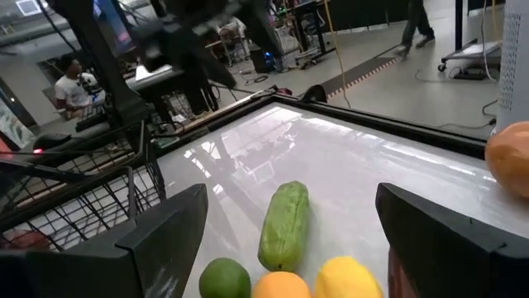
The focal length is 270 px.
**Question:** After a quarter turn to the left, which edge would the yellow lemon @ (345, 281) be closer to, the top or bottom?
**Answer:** top

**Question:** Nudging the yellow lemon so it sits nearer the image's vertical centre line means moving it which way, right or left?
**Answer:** left

